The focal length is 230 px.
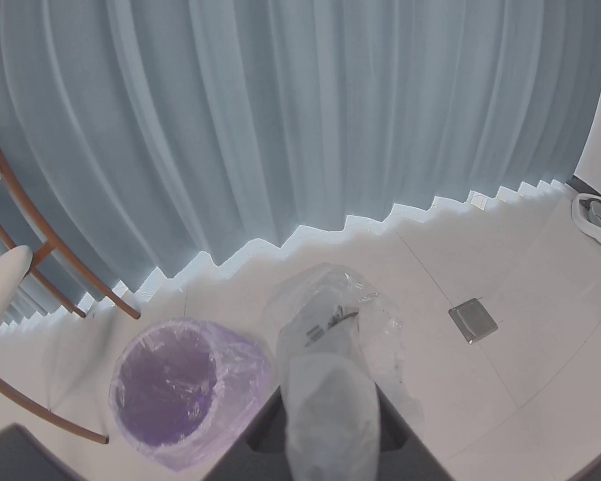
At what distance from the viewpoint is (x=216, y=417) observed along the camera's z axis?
26.0 centimetres

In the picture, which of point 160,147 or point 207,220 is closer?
point 160,147

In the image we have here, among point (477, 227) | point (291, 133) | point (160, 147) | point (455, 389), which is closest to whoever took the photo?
point (455, 389)

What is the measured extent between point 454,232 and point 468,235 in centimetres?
6.0

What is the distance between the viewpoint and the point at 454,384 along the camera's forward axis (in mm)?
395

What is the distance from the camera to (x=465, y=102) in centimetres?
57.0

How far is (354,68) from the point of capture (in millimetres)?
506

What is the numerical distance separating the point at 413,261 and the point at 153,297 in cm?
94.5

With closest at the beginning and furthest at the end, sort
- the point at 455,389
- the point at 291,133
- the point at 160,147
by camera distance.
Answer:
the point at 455,389
the point at 160,147
the point at 291,133

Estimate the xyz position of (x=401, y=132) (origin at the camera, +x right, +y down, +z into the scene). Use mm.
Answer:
(313, -349, 635)

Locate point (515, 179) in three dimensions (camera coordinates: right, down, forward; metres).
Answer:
(1.043, -0.320, 0.793)

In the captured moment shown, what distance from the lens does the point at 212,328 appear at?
1.228 ft

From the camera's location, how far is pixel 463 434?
305 millimetres

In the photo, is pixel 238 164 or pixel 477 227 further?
pixel 477 227

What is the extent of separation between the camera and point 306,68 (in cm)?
49.2

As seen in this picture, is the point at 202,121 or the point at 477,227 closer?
the point at 202,121

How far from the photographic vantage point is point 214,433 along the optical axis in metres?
0.25

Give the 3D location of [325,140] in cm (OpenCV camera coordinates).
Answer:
(6.6, -27.9, 60.4)

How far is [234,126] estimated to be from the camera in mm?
566

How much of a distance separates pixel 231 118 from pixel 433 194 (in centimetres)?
76.3

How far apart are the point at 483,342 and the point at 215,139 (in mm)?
928

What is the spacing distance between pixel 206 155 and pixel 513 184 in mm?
1333

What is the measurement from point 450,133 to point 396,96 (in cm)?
27.6
